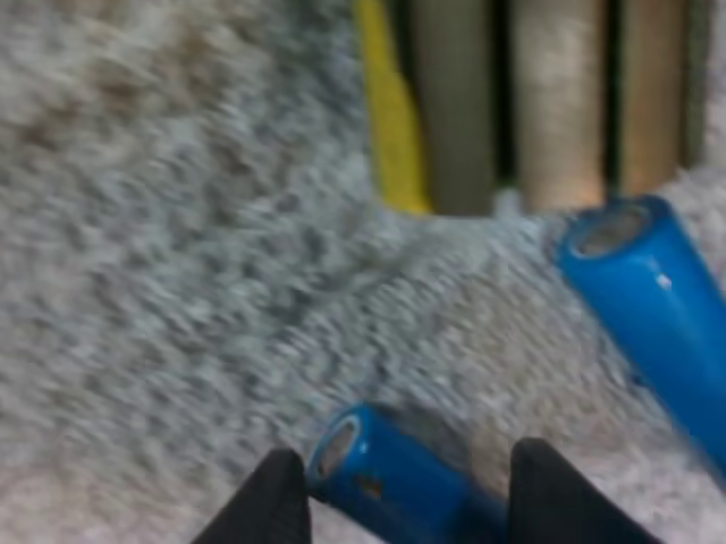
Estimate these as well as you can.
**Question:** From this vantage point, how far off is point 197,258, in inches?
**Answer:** 4.4

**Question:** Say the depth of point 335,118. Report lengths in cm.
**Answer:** 10.5

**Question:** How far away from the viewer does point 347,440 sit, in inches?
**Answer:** 4.5

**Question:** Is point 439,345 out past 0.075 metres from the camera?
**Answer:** yes

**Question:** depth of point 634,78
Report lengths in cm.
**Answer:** 6.9

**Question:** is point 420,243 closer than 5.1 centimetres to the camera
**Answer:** no

